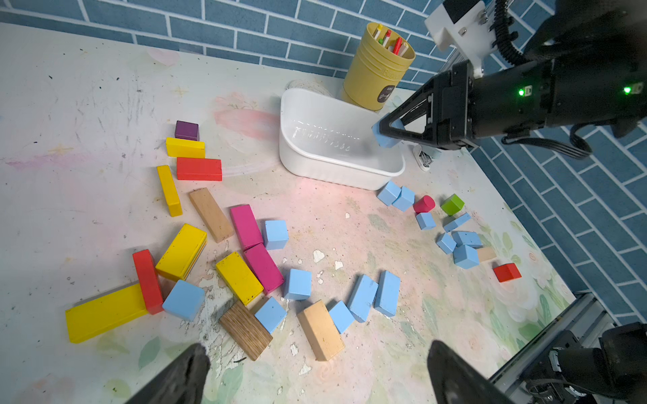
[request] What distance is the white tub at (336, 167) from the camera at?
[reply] 380 mm
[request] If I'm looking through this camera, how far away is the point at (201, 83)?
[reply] 429 mm
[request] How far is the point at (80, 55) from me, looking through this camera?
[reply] 364 mm
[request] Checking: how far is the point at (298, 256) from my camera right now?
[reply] 335 mm
